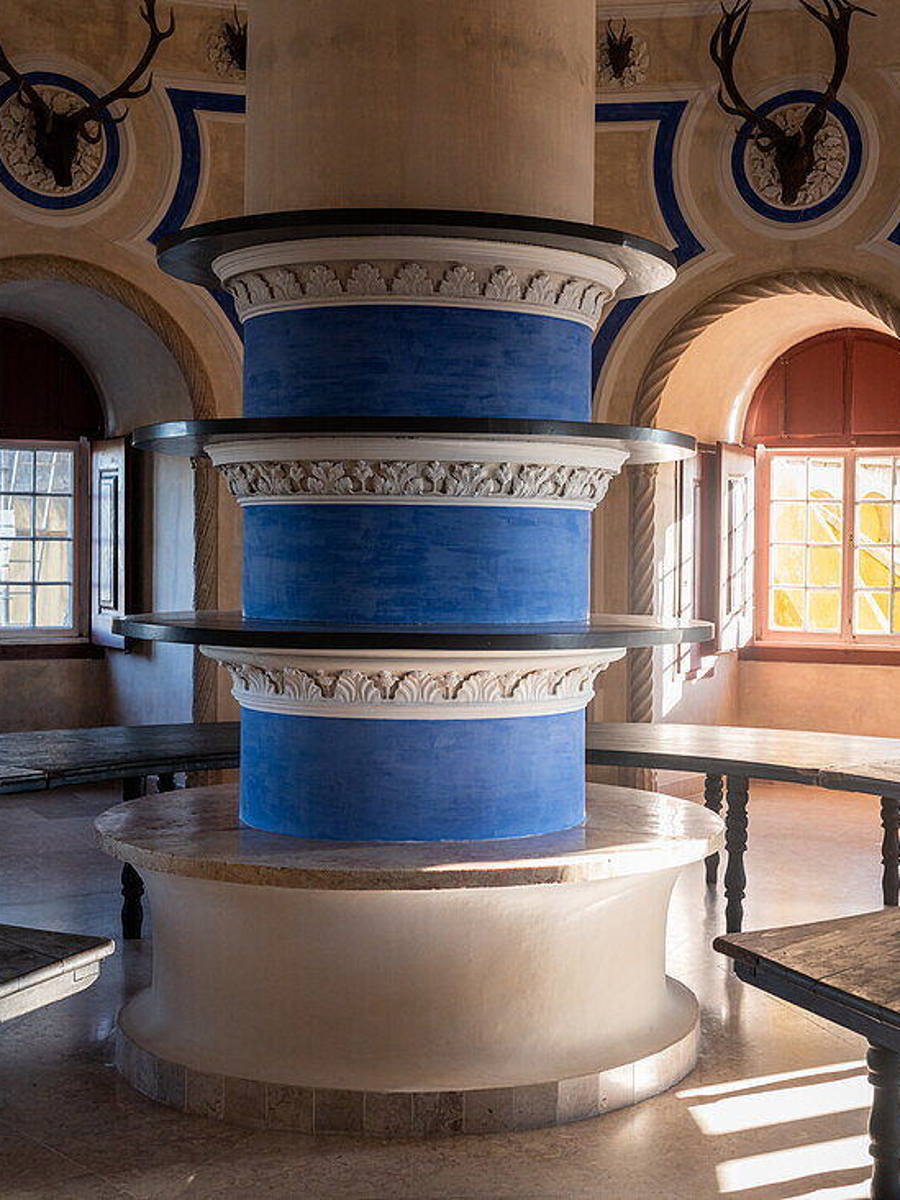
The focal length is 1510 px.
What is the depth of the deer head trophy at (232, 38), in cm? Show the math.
Edge pixels: (238, 12), (238, 72)
Physical size ≈ 28.7 cm
Size in pixels = 72 - 12 = 60 px
Depth = focal length · physical size / size in pixels = 1510 · 28.7 / 60 = 722.3 cm
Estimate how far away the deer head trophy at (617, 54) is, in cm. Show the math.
Edge pixels: (623, 20), (622, 82)
Physical size ≈ 30.0 cm
Size in pixels = √((623 - 622)² + (82 - 20)²) = 62 px
Depth = focal length · physical size / size in pixels = 1510 · 30.0 / 62 = 730.6 cm
